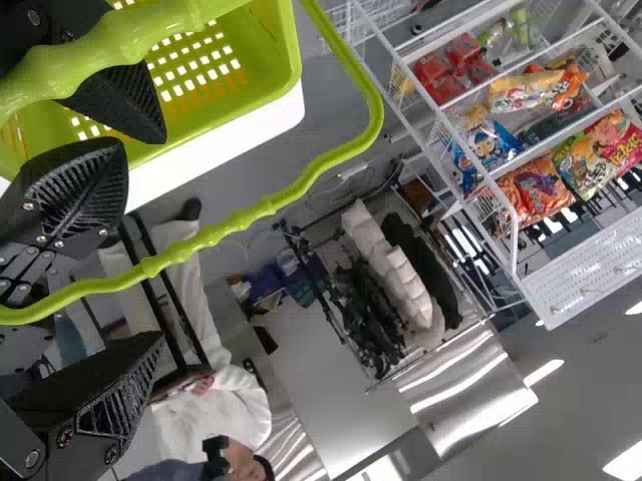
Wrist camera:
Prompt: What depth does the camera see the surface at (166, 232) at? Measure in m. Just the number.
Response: 2.27

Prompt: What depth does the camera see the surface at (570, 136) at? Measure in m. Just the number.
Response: 1.43

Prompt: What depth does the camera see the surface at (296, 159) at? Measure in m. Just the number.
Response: 2.61

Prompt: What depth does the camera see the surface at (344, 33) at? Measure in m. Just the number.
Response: 1.61

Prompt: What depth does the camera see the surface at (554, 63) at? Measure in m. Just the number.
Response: 1.42

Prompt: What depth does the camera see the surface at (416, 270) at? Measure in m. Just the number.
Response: 3.26

